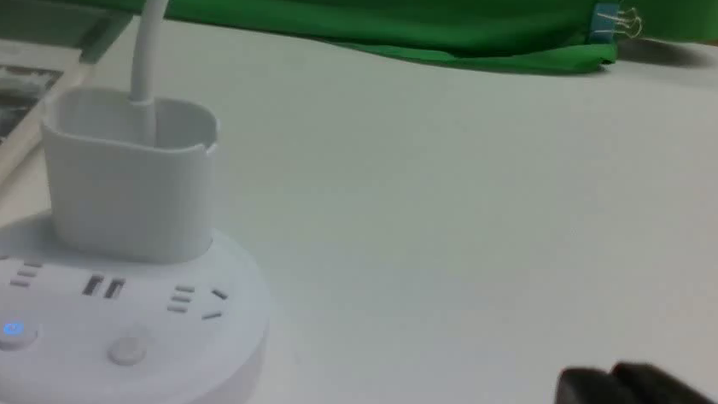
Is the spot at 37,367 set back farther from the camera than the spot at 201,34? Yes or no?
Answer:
No
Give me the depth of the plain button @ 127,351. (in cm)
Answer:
27.8
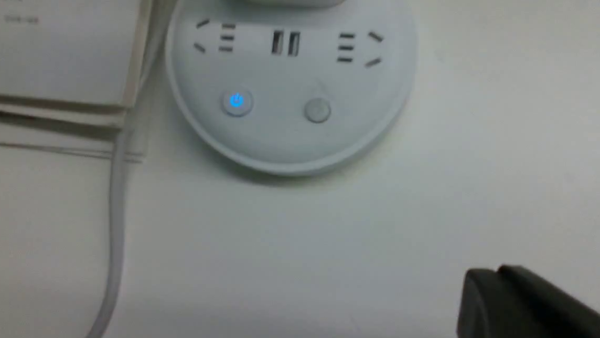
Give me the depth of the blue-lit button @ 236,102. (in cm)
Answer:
24.7
